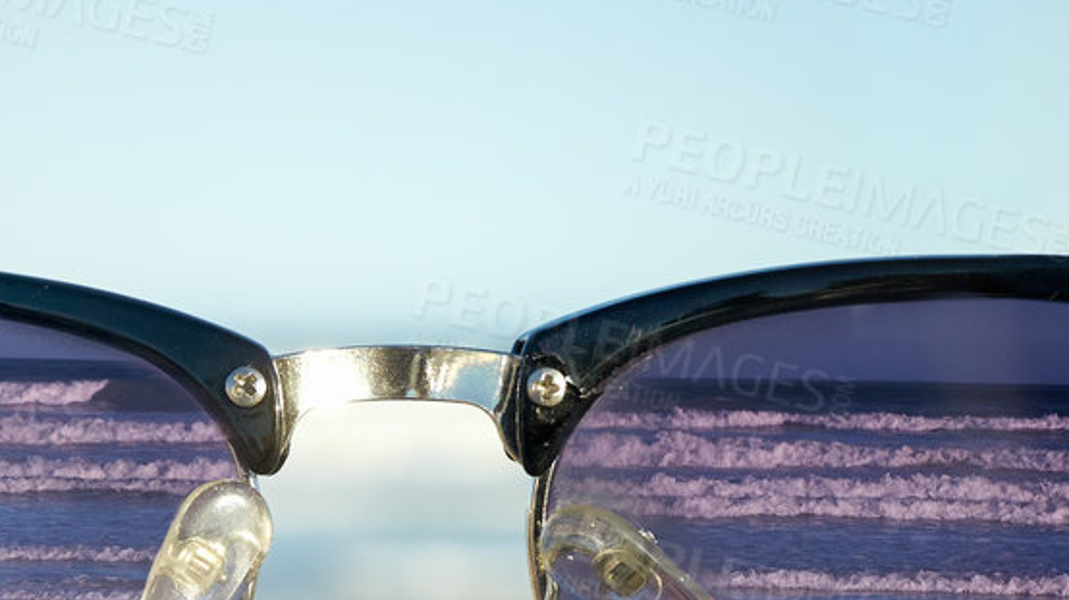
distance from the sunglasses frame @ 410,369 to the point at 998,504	4.5 centimeters
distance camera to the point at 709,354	15.1 centimeters
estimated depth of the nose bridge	15.4 centimeters
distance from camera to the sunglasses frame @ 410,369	15.4 centimeters
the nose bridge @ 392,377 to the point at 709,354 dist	2.4 centimeters
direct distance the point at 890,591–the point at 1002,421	1.5 centimeters
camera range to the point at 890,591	14.9 centimeters
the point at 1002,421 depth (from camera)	14.8 centimeters
